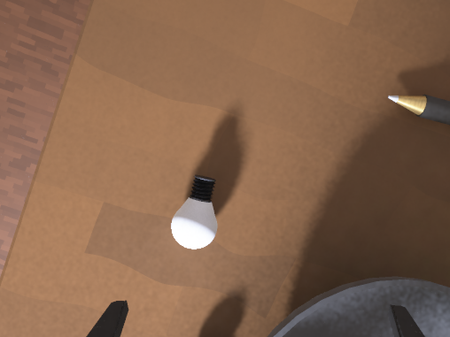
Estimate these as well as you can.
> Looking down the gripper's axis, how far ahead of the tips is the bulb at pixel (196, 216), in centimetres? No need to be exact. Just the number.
8
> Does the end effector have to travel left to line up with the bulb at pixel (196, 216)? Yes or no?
yes
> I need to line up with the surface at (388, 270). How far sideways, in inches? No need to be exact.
3 right
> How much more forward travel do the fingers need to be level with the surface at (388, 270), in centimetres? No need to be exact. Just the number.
10
